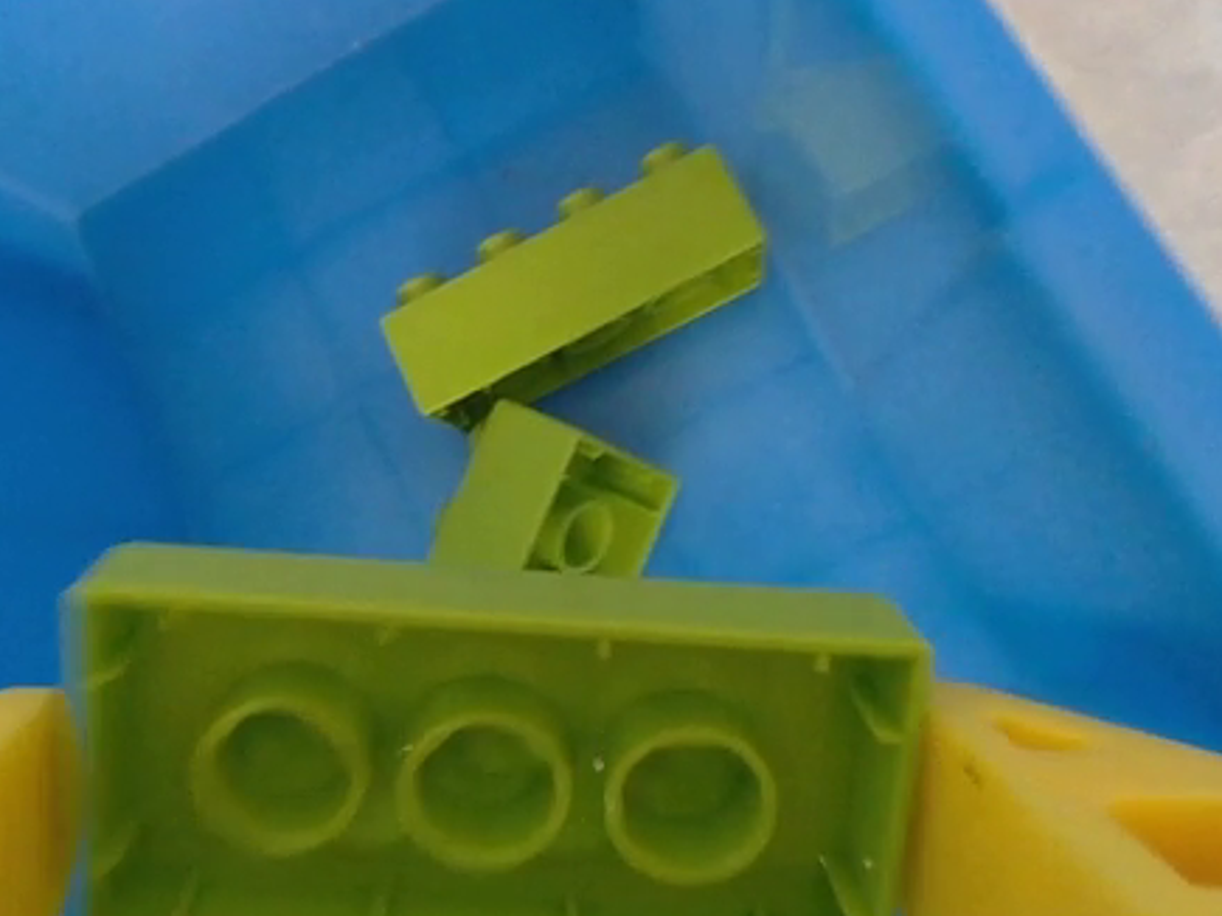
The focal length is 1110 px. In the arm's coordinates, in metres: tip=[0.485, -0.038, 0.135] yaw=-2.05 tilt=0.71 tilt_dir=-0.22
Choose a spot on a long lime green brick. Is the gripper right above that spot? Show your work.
Long lime green brick: pixel (498, 774)
Going straight down, the gripper lands at: (473, 743)
Gap right in the picture ≈ 0.003 m
Gap up in the picture ≈ -0.001 m
Picture right, in the arm's axes = (cos(yaw), sin(yaw)) = (cos(-2.05), sin(-2.05)) = (-0.461, -0.887)
Picture up, in the arm's axes = (-sin(yaw), cos(yaw)) = (0.887, -0.461)
Move = gap right * picture right + gap up * picture up = 0.003 * (-0.461, -0.887) + (-0.001) * (0.887, -0.461) = (-0.002, -0.002) m
Goal = tip + move = (0.485, -0.038) + (-0.002, -0.002) = (0.483, -0.040) m
Length of the move = sqrt((-0.002)^2 + (-0.002)^2) = 0.003 m
Lined up (within 0.02 m)? 0.003 < 0.02, so yes
